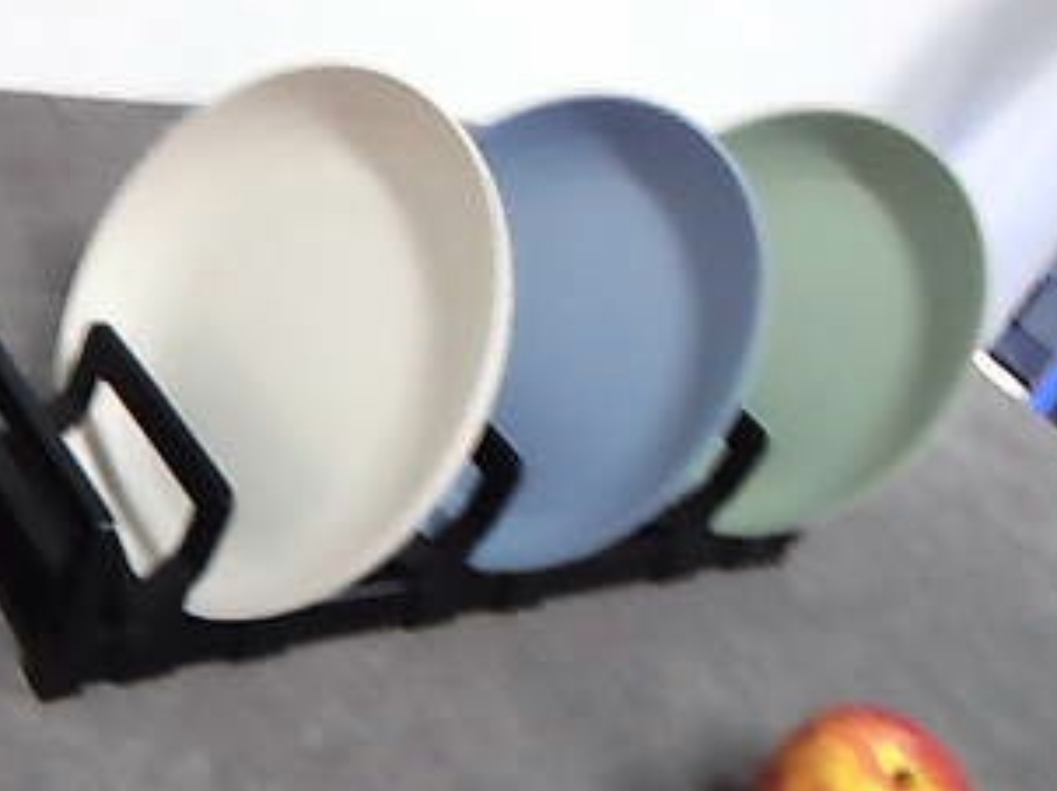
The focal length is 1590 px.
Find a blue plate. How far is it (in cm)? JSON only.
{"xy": [624, 201], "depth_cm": 65.3}
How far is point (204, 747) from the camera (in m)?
0.549
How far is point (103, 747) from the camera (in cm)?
53.2
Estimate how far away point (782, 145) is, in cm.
74.1
